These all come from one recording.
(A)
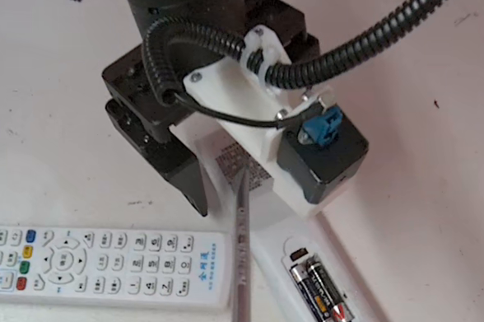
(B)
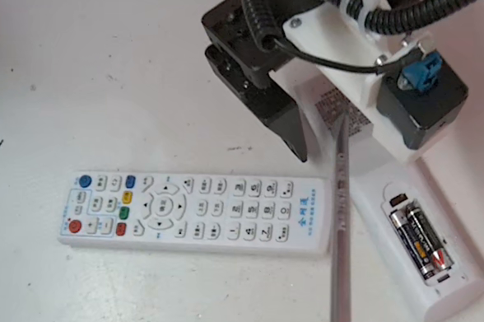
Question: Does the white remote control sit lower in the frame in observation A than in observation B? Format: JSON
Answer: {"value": "yes"}

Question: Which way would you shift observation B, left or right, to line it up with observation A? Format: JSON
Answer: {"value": "left"}

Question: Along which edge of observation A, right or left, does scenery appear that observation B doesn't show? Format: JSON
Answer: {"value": "right"}

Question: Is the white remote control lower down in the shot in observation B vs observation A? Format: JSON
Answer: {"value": "no"}

